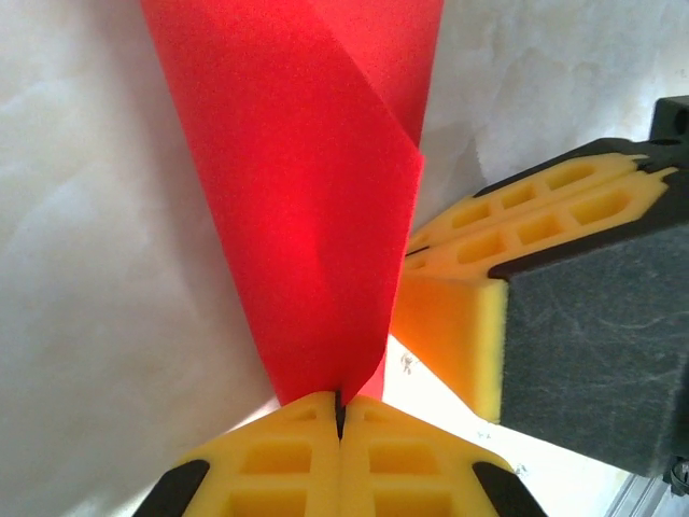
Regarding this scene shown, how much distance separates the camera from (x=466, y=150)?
0.126m

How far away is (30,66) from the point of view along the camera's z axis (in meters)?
0.066

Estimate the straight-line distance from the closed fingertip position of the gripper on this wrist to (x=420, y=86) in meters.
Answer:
0.080

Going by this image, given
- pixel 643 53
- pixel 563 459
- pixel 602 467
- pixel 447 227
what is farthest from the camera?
pixel 602 467

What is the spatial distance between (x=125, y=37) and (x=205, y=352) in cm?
6.2

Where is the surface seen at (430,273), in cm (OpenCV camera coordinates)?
(2.0, 0.2, 9.1)

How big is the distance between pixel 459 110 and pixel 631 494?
282mm

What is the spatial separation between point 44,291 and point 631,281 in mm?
100

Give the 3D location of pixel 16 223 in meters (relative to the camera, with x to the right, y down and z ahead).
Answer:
(-0.053, -0.006, 0.069)

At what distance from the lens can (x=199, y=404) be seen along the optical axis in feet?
0.303

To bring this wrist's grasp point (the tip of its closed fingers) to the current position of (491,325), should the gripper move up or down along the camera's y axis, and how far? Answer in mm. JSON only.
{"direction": "up", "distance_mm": 22}

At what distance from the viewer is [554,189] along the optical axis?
0.102 meters

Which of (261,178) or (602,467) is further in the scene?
(602,467)

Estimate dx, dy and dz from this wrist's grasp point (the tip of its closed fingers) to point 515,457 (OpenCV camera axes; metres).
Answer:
(0.073, 0.047, 0.081)

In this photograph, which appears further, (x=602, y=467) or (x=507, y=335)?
(x=602, y=467)

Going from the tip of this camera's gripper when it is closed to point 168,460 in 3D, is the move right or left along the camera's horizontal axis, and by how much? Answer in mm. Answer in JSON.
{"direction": "left", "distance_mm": 37}

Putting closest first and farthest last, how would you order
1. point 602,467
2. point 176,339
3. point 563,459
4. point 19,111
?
point 19,111
point 176,339
point 563,459
point 602,467

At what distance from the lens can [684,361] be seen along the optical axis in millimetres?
74

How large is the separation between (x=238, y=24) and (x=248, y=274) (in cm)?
4.6

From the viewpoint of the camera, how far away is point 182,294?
86 millimetres

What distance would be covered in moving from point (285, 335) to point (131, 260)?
0.034 metres

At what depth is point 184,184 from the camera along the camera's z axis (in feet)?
0.272

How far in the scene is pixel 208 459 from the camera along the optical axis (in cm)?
6.4

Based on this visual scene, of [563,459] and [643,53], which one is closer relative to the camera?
[643,53]

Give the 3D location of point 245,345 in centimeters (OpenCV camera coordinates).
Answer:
(-2.1, 1.9, 9.6)

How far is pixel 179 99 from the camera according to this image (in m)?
0.077

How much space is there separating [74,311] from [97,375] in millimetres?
13
